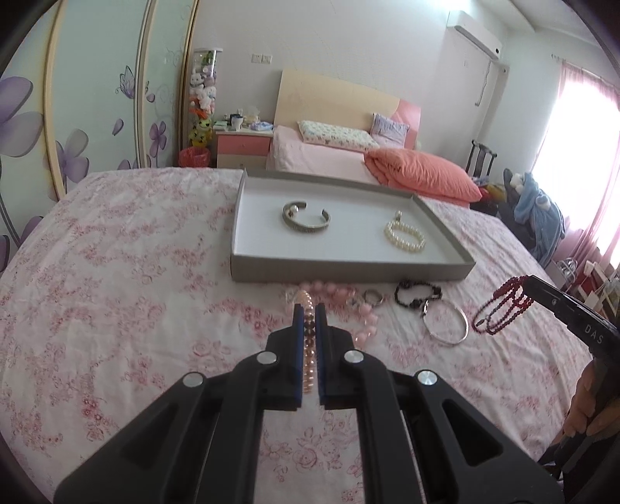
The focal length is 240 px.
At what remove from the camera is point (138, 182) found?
1.091ft

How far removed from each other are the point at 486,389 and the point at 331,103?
88.98 inches

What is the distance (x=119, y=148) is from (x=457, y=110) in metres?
3.245

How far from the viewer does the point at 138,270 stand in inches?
7.95

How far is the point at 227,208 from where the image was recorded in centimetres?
31.6

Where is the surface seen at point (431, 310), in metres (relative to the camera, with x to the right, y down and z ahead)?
(0.141, 0.067, 0.245)

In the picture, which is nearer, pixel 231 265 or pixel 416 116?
pixel 231 265

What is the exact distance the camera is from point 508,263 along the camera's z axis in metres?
0.389

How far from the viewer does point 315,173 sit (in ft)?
4.144

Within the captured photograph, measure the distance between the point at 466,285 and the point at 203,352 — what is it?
0.345 meters

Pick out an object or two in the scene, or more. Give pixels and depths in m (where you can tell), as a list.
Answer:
- pink pearl bracelet (308, 350)
- black bead bracelet (416, 294)
- pink floral bedspread (136, 290): 0.184 m
- orange pillow (422, 175): 1.166 m
- grey tray (348, 273): 0.238 m
- chunky pink bead bracelet (365, 315)

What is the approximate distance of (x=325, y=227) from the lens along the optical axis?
320mm

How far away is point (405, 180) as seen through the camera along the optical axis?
115.8cm

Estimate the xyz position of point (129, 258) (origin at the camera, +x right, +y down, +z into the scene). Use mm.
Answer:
(-200, 6, 210)

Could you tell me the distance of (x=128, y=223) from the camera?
0.818ft

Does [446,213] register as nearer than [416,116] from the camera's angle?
Yes

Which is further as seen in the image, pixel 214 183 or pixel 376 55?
pixel 376 55

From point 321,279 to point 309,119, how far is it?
6.849 feet
